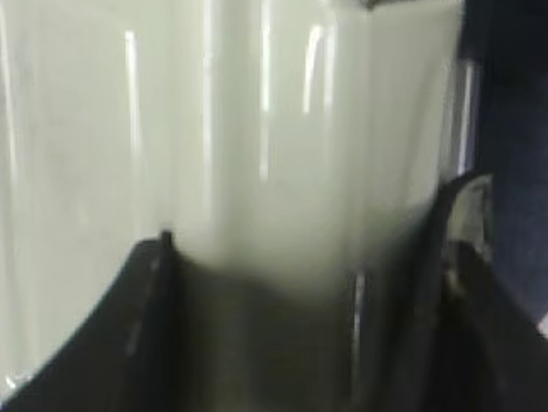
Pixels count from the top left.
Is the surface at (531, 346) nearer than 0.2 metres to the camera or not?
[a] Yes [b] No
a
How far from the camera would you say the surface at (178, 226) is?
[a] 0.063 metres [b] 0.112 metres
b
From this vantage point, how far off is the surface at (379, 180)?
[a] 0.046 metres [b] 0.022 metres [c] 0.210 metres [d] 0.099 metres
d
